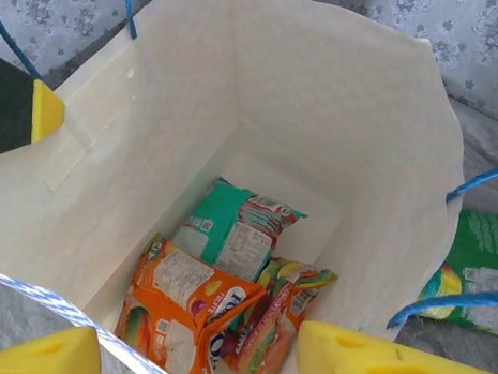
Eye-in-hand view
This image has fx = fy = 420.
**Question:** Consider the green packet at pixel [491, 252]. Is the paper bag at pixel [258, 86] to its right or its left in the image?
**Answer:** left

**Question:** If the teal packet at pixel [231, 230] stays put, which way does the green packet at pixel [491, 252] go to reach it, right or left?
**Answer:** left

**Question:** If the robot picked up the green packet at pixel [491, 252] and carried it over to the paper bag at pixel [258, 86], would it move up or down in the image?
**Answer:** up

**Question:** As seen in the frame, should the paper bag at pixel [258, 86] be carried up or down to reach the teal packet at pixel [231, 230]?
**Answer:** down

